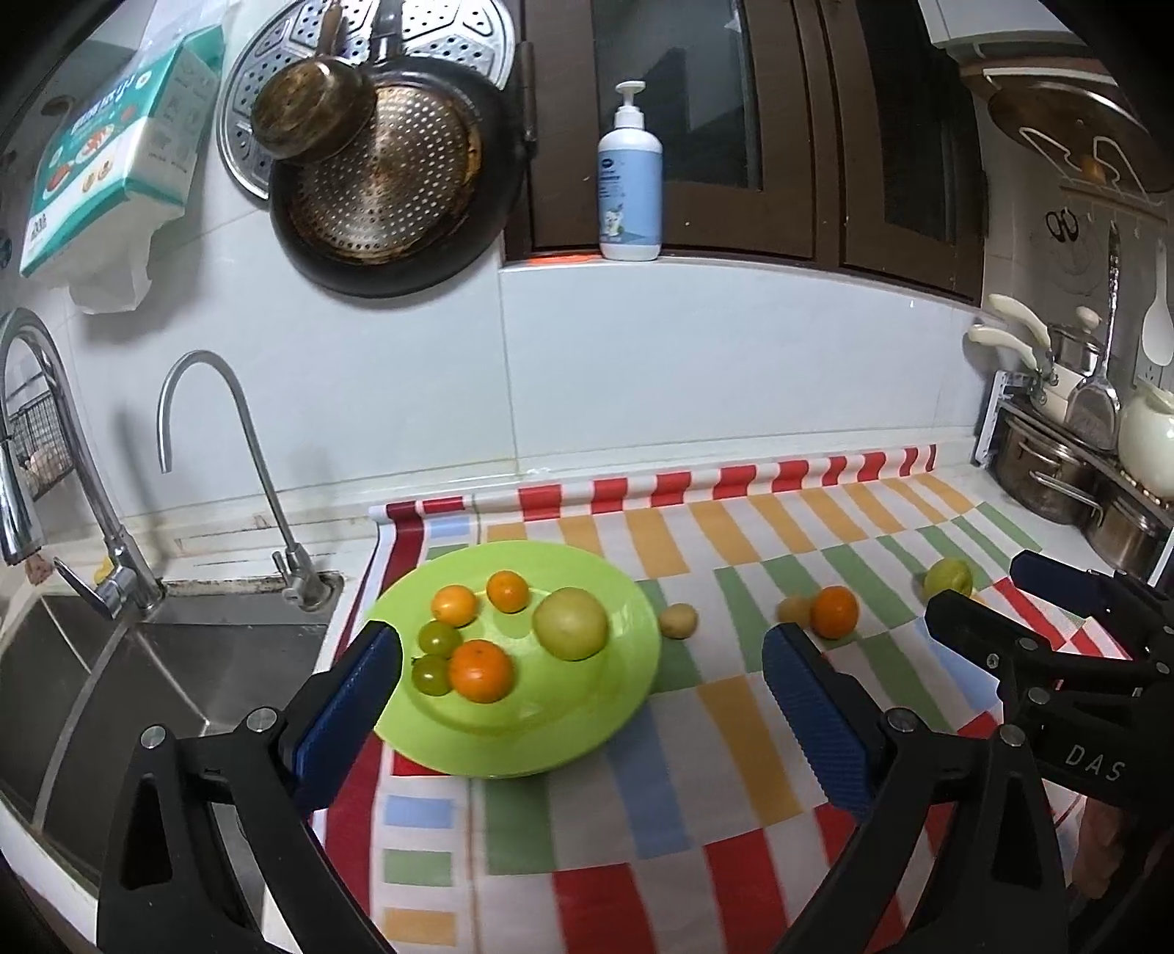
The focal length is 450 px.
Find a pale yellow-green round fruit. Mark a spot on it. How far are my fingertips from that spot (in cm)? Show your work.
Where the fingertips would meet: pixel (580, 616), depth ≈ 13.1 cm
Pale yellow-green round fruit: pixel (571, 622), depth ≈ 28.3 cm
Forward = object depth - fingertip depth = 28.3 - 13.1 = 15.2 cm
Right of the fingertips ≈ -0.6 cm
Down from the fingertips ≈ 4.5 cm
Total distance = sqrt(forward^2 + right^2 + down^2) = sqrt(15.2^2 + (-0.6)^2 + 4.5^2) = 15.9 cm
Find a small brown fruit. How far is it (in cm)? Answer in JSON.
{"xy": [677, 621], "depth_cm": 31.0}
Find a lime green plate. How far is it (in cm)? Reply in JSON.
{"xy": [624, 676], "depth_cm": 27.6}
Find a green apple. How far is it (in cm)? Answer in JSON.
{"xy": [947, 578], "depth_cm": 28.6}
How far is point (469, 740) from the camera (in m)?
0.24
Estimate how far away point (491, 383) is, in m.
0.41
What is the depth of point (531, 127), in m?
0.33
